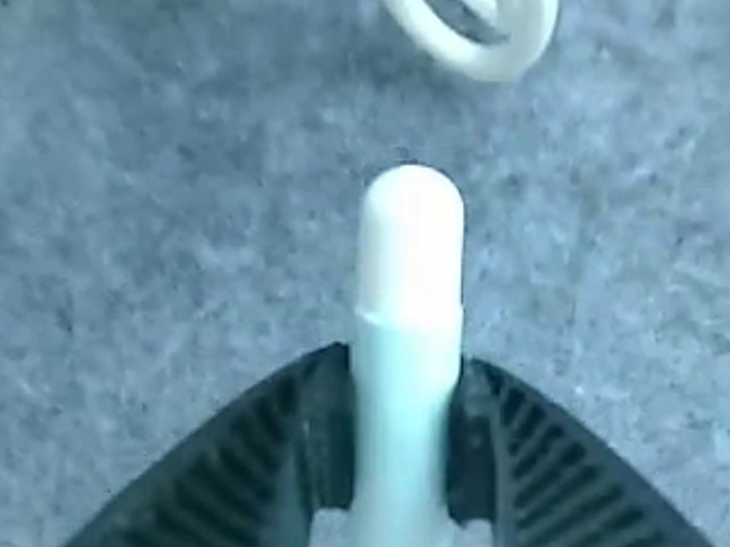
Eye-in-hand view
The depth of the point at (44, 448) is 20 cm.
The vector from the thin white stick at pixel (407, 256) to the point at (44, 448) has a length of 11 cm.
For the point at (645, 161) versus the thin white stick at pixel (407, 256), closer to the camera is the thin white stick at pixel (407, 256).
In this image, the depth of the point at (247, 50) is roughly 20 cm.
